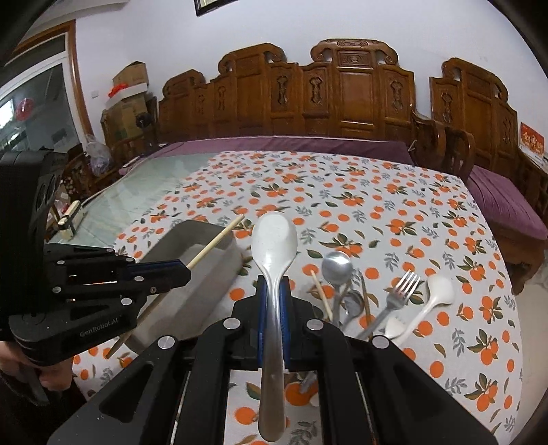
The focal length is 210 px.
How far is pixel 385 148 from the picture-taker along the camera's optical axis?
0.913m

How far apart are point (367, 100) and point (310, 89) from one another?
1.146 feet

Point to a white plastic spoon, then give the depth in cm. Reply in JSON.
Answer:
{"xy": [435, 291], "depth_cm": 20.2}

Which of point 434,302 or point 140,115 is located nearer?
point 434,302

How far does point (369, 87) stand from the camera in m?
0.904

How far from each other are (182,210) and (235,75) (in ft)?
4.231

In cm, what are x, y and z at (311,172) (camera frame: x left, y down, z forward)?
(-9.8, -15.1, 52.2)

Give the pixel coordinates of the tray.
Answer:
(202, 274)

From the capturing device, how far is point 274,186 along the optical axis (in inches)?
19.09

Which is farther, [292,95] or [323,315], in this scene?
[292,95]

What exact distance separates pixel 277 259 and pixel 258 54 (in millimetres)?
1515

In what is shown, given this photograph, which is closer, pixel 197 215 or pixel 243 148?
pixel 197 215

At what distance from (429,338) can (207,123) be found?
5.807ft

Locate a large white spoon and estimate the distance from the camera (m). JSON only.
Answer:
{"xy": [274, 240], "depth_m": 0.132}

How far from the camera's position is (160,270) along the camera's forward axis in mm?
144

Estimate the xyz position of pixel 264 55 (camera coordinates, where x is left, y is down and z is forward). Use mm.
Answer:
(52, -1164, 1036)

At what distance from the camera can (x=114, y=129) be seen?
4.745 ft

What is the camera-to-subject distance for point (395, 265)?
10.57 inches

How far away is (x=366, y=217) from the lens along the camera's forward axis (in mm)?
360

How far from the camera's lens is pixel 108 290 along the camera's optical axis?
0.095 meters
